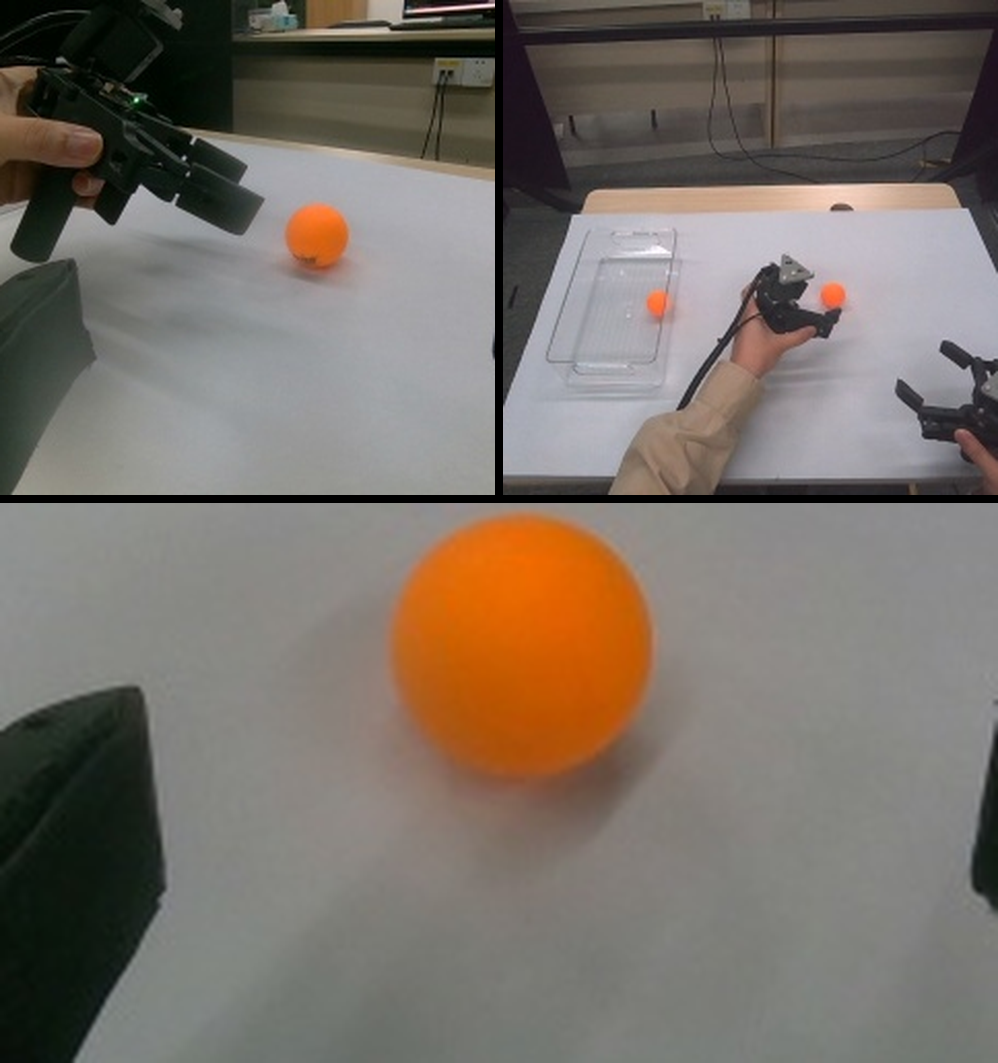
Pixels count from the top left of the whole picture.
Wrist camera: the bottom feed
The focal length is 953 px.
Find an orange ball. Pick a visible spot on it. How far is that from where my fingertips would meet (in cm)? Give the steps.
Where the fingertips would meet: pixel (554, 732), depth ≈ 11.4 cm
Orange ball: pixel (523, 644), depth ≈ 13.1 cm
Forward = object depth − fingertip depth = 13.1 − 11.4 = 1.7 cm
Right of the fingertips ≈ -0.3 cm
Down from the fingertips ≈ -1.1 cm
Straight-line distance = √(forward² + right² + down²) = √(1.7² + (-0.3)² + (-1.1)²) = 2.0 cm
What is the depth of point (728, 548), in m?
0.20
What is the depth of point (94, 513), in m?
0.18
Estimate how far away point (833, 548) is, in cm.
19.9
